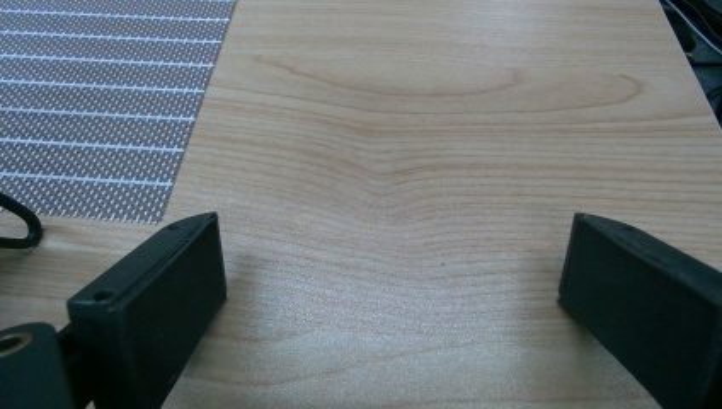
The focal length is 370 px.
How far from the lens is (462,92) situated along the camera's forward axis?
13.0 centimetres

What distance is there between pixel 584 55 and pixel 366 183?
100 mm

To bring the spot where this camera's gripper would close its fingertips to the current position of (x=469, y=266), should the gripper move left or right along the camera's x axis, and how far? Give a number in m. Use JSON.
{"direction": "right", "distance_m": 0.021}

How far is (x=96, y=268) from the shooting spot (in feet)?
0.33

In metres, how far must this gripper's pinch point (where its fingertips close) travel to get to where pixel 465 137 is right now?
0.04

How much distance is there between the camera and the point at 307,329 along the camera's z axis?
0.09 meters

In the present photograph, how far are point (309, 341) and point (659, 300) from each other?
72mm

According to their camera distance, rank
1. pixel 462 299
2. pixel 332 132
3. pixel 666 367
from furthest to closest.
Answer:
pixel 332 132
pixel 462 299
pixel 666 367

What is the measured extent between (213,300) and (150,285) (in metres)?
0.02

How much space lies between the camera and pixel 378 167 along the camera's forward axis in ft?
0.38

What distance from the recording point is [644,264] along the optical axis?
0.06 m

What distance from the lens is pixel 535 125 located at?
4.87 inches

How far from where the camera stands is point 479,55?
0.14 metres

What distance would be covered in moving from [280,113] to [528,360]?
0.10 metres

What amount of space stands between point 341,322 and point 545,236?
63 millimetres

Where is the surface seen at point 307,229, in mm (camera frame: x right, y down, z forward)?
(-15, 7, 106)

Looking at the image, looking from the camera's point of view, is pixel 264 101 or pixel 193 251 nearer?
pixel 193 251

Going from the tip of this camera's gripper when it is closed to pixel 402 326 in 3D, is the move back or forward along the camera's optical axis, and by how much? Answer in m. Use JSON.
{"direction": "back", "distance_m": 0.018}

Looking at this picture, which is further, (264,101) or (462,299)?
(264,101)

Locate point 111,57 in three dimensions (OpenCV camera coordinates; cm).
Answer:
(-9.3, -5.5, 13.8)

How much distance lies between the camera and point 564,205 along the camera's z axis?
110mm

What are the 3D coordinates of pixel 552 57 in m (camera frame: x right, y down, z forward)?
(0.072, -0.055, 0.138)

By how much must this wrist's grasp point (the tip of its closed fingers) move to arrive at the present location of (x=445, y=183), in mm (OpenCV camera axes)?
(17, -13, 1)

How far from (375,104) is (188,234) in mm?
78

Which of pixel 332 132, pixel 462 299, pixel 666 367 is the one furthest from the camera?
pixel 332 132

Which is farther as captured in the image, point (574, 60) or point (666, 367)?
point (574, 60)

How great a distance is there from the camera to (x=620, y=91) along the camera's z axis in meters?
0.13
